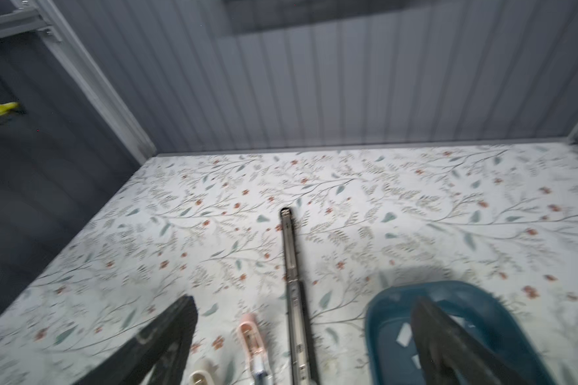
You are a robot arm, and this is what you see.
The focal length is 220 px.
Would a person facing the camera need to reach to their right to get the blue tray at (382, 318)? no
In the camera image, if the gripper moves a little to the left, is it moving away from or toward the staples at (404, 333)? away from
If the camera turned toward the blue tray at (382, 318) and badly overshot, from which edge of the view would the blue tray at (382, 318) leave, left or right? left
